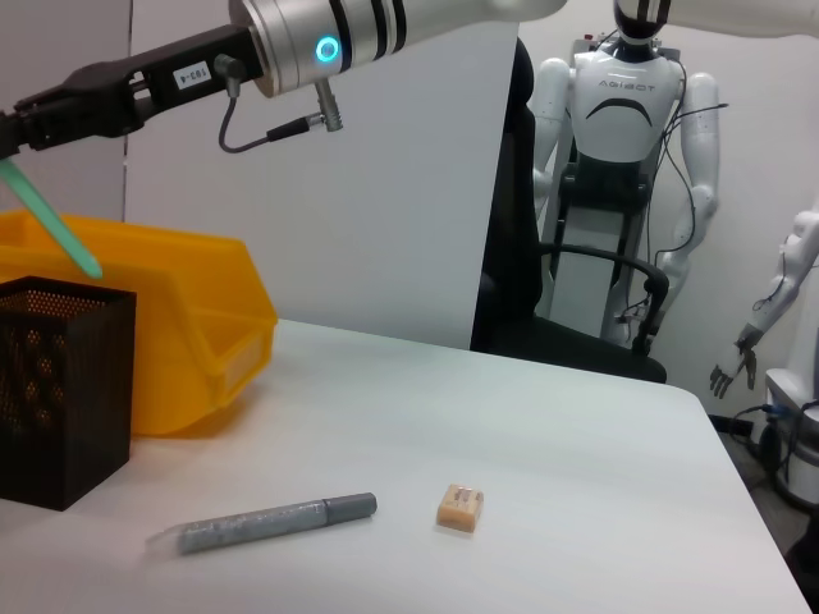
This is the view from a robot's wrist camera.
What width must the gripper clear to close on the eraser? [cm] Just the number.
2.3
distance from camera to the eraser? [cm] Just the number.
45.3
